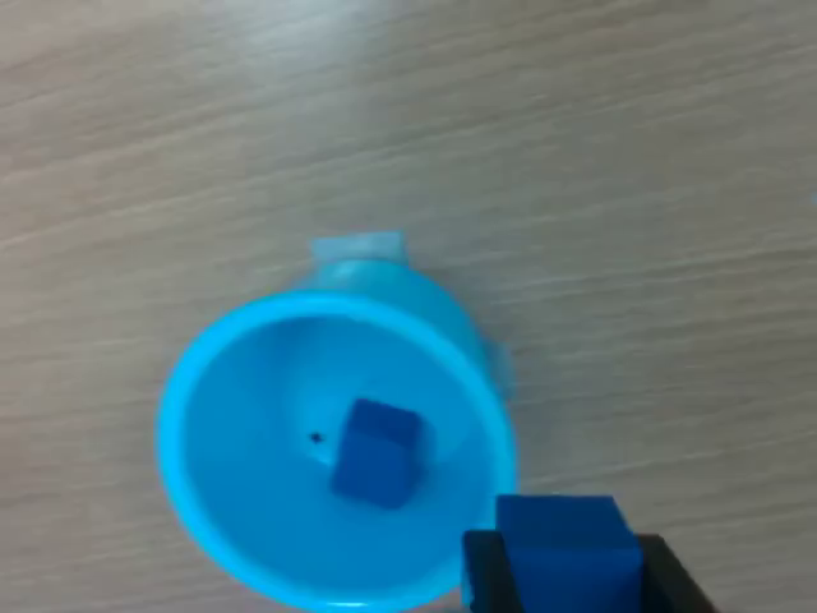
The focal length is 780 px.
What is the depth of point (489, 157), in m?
0.26
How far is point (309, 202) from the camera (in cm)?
27.0
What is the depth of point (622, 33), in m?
0.24
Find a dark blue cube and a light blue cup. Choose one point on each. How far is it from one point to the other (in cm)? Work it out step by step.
Dark blue cube: pixel (378, 454), depth: about 25.9 cm
Light blue cup: pixel (262, 390), depth: about 27.3 cm
Difference in the image plane: about 4.6 cm
Depth difference = 27.3 - 25.9 = 1.4 cm
Straight-line distance = sqrt(difference in the image plane^2 + depth difference^2) = sqrt(4.6^2 + 1.4^2) = 4.8 cm
